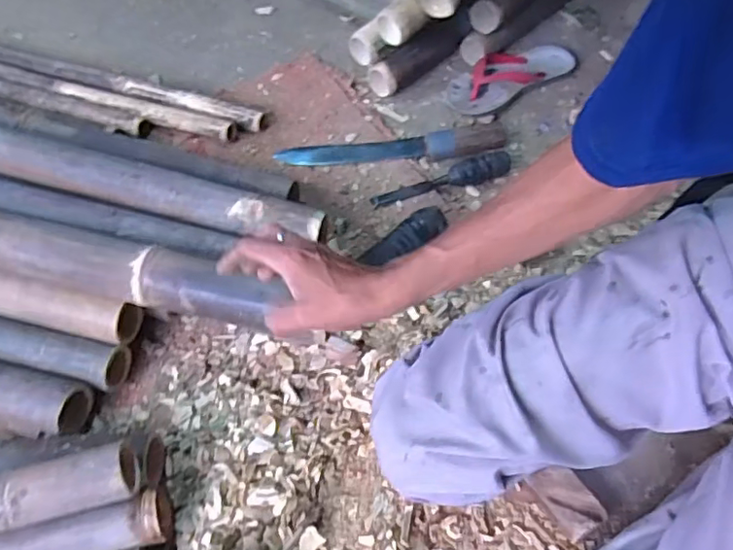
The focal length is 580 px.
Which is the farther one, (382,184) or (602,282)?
(382,184)

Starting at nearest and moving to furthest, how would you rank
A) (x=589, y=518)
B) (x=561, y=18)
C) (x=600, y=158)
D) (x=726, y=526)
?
(x=600, y=158)
(x=726, y=526)
(x=589, y=518)
(x=561, y=18)

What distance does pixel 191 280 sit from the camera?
563mm

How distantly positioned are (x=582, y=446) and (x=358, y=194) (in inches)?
17.17

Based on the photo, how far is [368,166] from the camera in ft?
2.641

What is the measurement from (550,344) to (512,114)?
50.2 cm

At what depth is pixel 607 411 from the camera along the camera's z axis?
0.481m

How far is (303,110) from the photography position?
0.874m

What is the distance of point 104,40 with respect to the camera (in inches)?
38.25

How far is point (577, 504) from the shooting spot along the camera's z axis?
0.550 meters

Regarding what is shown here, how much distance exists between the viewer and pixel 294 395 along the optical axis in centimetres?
63.1

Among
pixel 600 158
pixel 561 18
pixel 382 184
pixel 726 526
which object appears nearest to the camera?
pixel 600 158

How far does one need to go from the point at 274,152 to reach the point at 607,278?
0.524m

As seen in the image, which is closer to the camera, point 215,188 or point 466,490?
point 466,490

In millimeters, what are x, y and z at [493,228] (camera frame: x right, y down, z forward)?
(90, -33, 413)

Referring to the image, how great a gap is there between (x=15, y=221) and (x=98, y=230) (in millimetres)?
87

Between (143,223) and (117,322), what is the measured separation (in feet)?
0.365

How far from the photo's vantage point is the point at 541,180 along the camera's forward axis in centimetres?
40.6

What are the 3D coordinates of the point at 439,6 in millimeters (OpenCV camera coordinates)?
(100, -366, 790)

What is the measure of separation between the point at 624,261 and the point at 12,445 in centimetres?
59.0

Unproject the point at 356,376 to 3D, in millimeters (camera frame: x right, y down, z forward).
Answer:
(-11, 113, 645)

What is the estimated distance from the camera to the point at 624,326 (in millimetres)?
455
